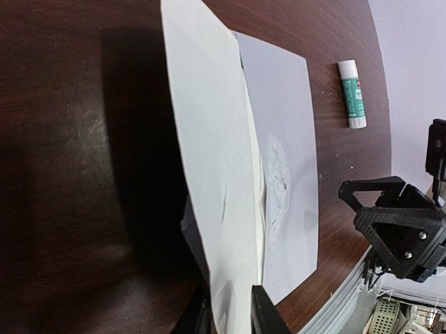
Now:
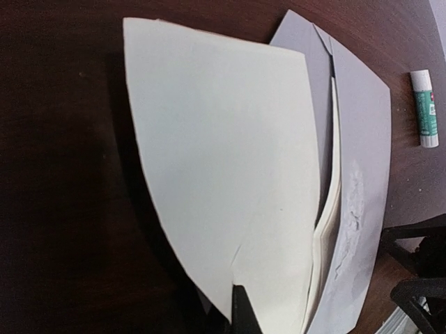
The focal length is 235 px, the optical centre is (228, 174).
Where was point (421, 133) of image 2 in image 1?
[349, 116]
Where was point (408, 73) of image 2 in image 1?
[336, 63]
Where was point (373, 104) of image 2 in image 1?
[296, 85]
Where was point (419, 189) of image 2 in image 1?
[351, 167]
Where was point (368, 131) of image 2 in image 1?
[292, 107]
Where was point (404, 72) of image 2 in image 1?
[332, 63]
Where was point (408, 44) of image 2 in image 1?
[337, 39]
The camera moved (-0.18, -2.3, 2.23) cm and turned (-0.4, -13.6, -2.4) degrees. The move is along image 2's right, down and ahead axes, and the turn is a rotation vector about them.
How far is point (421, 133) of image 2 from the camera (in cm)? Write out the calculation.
Match in image 1: (349, 116)
Lens distortion: too large to triangulate
Estimated depth ≈ 20.5 cm
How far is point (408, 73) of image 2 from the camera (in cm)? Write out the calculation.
Match in image 1: (336, 63)
Lens distortion: too large to triangulate
Estimated depth ≈ 19.5 cm
